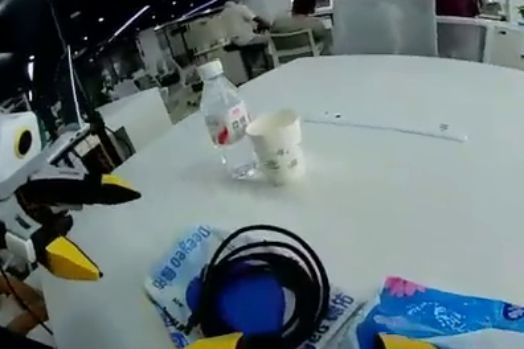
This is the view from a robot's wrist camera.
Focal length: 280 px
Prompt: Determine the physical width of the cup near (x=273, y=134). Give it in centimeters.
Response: around 6.2 cm

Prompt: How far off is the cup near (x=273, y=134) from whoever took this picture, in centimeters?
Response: around 32.9 cm

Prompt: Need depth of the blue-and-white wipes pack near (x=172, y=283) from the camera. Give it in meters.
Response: around 0.284 m

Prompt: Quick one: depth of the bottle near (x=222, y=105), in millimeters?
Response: around 343 mm

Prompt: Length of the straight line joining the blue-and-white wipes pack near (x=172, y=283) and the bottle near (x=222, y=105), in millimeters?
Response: around 235 mm

